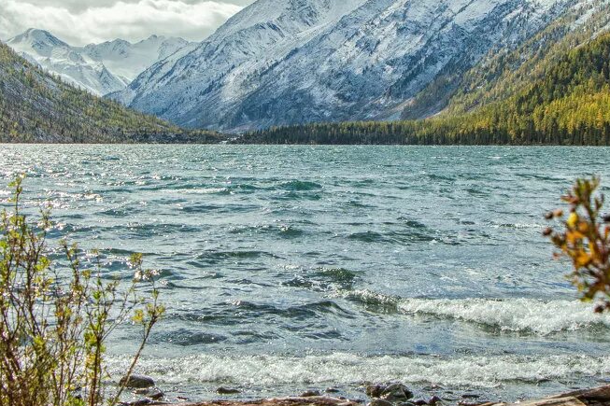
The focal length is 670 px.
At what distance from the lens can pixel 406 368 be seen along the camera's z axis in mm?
14636

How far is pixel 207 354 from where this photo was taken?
612 inches

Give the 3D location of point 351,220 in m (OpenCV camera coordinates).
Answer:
(2.46, 0.94, 36.18)

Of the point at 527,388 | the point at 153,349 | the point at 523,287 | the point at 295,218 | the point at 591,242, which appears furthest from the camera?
the point at 295,218

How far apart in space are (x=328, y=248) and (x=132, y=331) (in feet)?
40.7

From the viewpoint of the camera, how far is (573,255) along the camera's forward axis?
115 inches

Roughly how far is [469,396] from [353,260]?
41.0 ft

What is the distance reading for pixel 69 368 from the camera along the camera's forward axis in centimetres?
692

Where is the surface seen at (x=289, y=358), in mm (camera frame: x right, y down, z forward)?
(-373, 3503, 15281)

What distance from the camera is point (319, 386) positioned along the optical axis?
535 inches

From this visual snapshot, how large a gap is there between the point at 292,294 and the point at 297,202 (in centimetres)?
2521

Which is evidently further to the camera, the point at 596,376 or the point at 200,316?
the point at 200,316

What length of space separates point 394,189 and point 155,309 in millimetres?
51708

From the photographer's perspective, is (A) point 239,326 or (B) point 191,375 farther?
(A) point 239,326

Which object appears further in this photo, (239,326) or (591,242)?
(239,326)

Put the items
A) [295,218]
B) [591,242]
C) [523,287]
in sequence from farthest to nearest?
[295,218], [523,287], [591,242]

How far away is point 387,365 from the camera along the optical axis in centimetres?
1483

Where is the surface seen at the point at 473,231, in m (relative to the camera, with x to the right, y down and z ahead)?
(7.77, 1.34, 31.83)

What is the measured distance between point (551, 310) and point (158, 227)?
20589 millimetres

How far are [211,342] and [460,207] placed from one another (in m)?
28.5

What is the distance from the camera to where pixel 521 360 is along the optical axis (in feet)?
49.1

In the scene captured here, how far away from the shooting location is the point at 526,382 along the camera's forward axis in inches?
538

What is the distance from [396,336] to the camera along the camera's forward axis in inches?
663
